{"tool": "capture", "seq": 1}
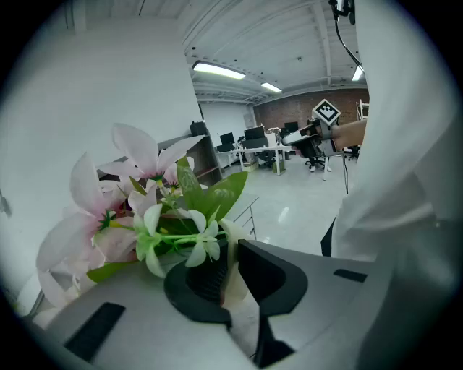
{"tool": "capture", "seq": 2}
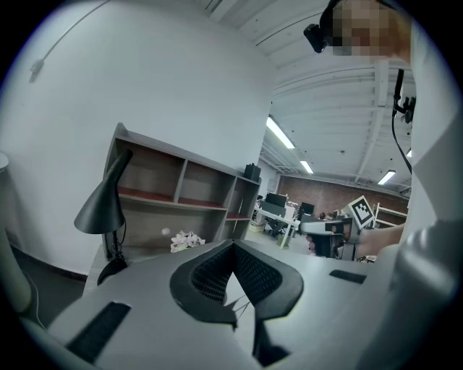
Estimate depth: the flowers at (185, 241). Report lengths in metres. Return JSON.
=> {"value_m": 0.478}
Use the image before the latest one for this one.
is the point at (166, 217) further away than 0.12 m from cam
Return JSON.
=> {"value": false}
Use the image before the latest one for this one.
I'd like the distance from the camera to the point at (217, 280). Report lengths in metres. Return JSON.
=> {"value_m": 0.077}
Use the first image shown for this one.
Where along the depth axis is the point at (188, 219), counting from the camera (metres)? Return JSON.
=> {"value_m": 0.094}
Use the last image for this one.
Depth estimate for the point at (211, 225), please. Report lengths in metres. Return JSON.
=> {"value_m": 0.749}
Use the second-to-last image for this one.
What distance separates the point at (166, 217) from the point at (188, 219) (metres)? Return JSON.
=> {"value_m": 0.023}
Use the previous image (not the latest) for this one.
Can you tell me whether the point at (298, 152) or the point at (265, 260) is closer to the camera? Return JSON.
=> {"value": "point at (265, 260)"}
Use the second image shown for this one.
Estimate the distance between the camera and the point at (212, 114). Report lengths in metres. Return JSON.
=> {"value_m": 0.657}
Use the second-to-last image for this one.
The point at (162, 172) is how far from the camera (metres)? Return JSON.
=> {"value_m": 0.105}
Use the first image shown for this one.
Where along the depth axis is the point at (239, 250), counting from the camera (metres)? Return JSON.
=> {"value_m": 0.094}
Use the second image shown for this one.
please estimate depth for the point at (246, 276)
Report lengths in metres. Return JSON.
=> {"value_m": 0.080}
